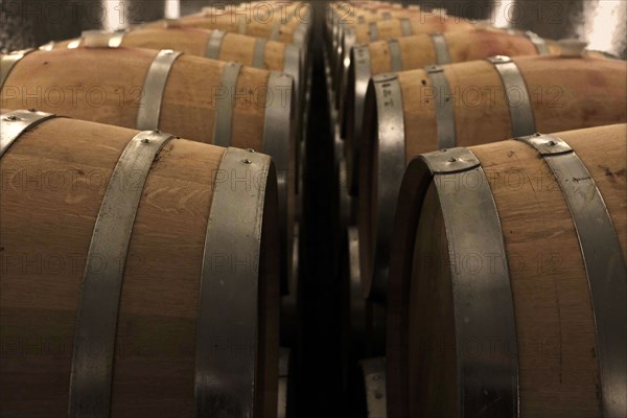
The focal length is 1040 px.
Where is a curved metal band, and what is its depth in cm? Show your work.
Pixel: (230, 288)
Edges: (219, 416), (240, 151)
Size in pixels = √((240 - 219)² + (416 - 151)²) = 266 px
Real size ≈ 31.4 cm
Distance = focal length · real size / size in pixels = 1040 · 31.4 / 266 = 122.8 cm
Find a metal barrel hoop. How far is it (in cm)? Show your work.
Pixel: (109, 277)
Edges: (79, 417), (140, 133)
Size in pixels = √((140 - 79)² + (417 - 133)²) = 290 px
Real size ≈ 33.9 cm
Distance = focal length · real size / size in pixels = 1040 · 33.9 / 290 = 121.6 cm
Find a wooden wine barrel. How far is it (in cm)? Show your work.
Pixel: (211, 50)
Edges: (40, 48), (303, 75)
Size in pixels = √((303 - 40)² + (75 - 48)²) = 264 px
Real size ≈ 60.2 cm
Distance = focal length · real size / size in pixels = 1040 · 60.2 / 264 = 237.2 cm
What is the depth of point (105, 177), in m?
1.304
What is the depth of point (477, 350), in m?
1.190
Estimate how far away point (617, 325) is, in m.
1.185
